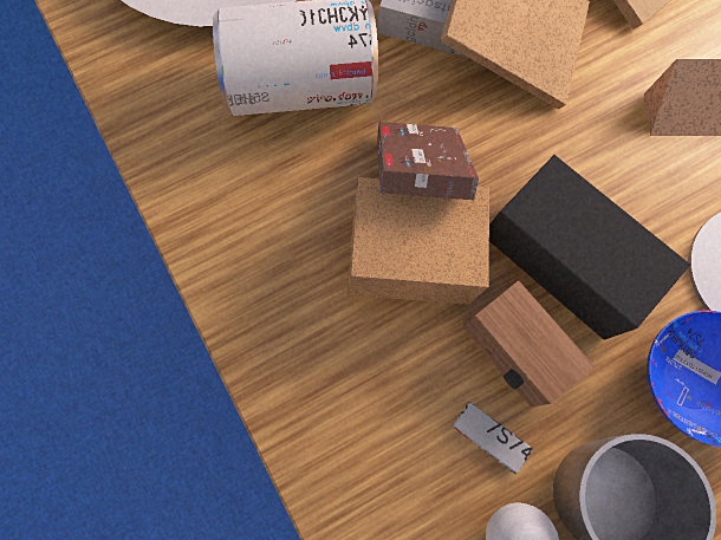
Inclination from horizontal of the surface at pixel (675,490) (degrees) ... 85°
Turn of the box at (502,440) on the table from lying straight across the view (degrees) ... 36°
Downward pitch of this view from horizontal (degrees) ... 74°
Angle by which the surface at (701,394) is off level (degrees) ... 0°
